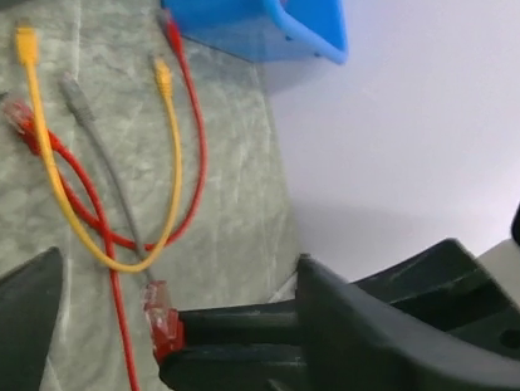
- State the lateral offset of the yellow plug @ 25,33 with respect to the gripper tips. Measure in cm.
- 11.3 cm to the left
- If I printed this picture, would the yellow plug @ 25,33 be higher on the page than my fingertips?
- yes
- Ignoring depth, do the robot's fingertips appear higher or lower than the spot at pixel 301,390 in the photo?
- higher
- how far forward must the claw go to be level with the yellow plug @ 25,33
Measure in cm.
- 21.7 cm
